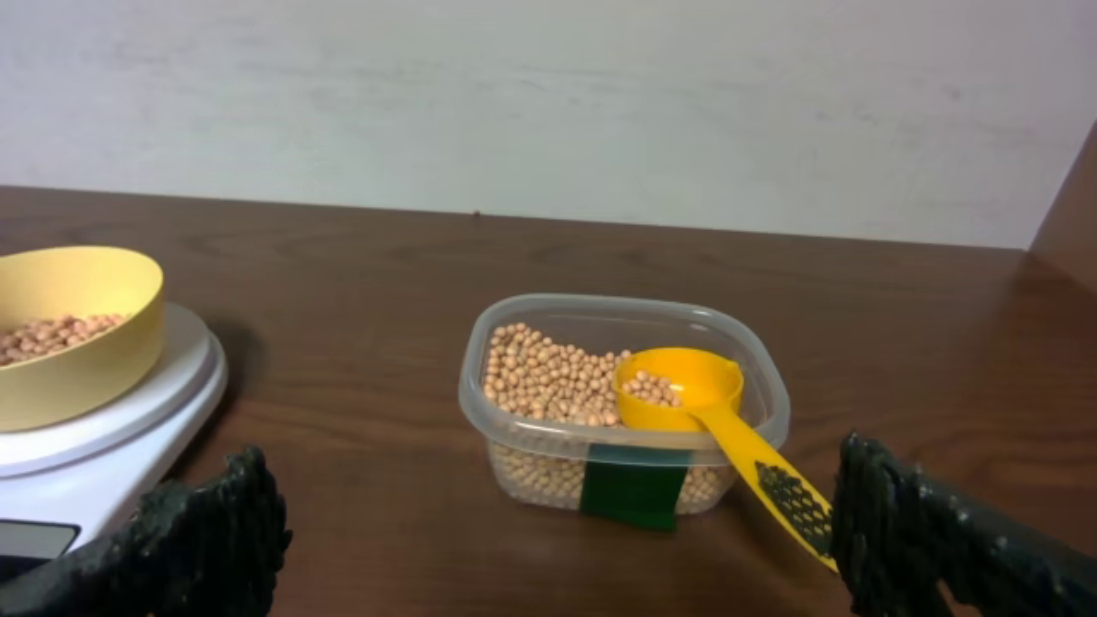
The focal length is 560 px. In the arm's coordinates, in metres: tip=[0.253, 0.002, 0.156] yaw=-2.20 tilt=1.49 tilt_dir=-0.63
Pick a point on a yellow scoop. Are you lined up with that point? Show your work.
Yellow scoop: pixel (707, 376)
Where the gripper would land, going straight down: below the picture
Offset right in the picture: about 0.091 m
Offset up in the picture: about 0.176 m
Picture right, in the arm's axes = (cos(yaw), sin(yaw)) = (cos(-2.20), sin(-2.20)) = (-0.589, -0.808)
Picture up, in the arm's axes = (-sin(yaw), cos(yaw)) = (0.808, -0.589)
Move = offset right * picture right + offset up * picture up = 0.091 * (-0.589, -0.808) + 0.176 * (0.808, -0.589) = (0.089, -0.177) m
New position = tip + move = (0.253, 0.002) + (0.089, -0.177) = (0.342, -0.175) m
Length of the move = sqrt(0.089^2 + (-0.177)^2) = 0.198 m
Lined up (within 0.02 m)? 0.198 >= 0.02, so no
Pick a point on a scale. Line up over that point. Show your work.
Scale: pixel (81, 463)
Where the gripper would land, going straight down: below the picture
Offset right in the picture: about -0.218 m
Offset up in the picture: about 0.126 m
Picture right, in the arm's axes = (cos(yaw), sin(yaw)) = (cos(-2.20), sin(-2.20)) = (-0.589, -0.808)
Picture up, in the arm's axes = (-sin(yaw), cos(yaw)) = (0.808, -0.589)
Move = offset right * picture right + offset up * picture up = -0.218 * (-0.589, -0.808) + 0.126 * (0.808, -0.589) = (0.230, 0.102) m
New position = tip + move = (0.253, 0.002) + (0.230, 0.102) = (0.483, 0.104) m
Length of the move = sqrt(0.230^2 + 0.102^2) = 0.252 m
Lined up to begin with (within 0.02 m)? 0.252 >= 0.02, so no
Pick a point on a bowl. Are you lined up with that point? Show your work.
Bowl: pixel (77, 281)
Where the gripper would land, going straight down: below the picture
Offset right in the picture: about -0.267 m
Offset up in the picture: about 0.215 m
Picture right, in the arm's axes = (cos(yaw), sin(yaw)) = (cos(-2.20), sin(-2.20)) = (-0.589, -0.808)
Picture up, in the arm's axes = (-sin(yaw), cos(yaw)) = (0.808, -0.589)
Move = offset right * picture right + offset up * picture up = -0.267 * (-0.589, -0.808) + 0.215 * (0.808, -0.589) = (0.331, 0.089) m
New position = tip + move = (0.253, 0.002) + (0.331, 0.089) = (0.584, 0.091) m
Length of the move = sqrt(0.331^2 + 0.089^2) = 0.343 m
Lined up (within 0.02 m)? 0.343 >= 0.02, so no
